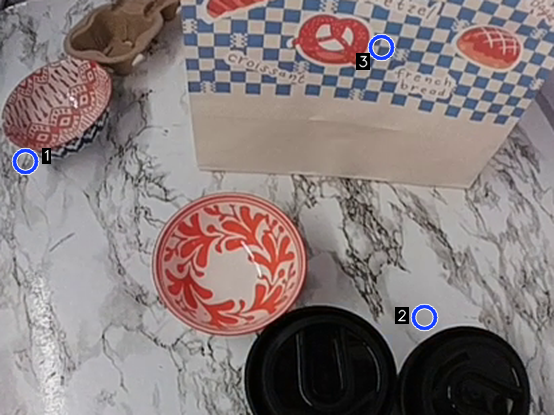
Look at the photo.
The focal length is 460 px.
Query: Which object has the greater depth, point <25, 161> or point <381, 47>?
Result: Point <25, 161>.
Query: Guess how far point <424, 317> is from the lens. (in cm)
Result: 38.7 cm.
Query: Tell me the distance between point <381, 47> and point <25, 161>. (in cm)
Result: 36.8 cm.
